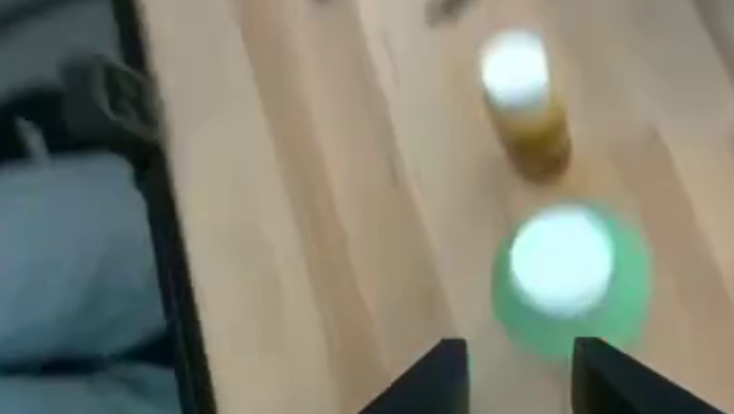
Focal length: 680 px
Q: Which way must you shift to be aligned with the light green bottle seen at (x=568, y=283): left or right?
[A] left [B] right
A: B
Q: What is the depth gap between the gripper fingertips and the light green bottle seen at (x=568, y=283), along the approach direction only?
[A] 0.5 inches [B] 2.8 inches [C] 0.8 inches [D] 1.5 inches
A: B
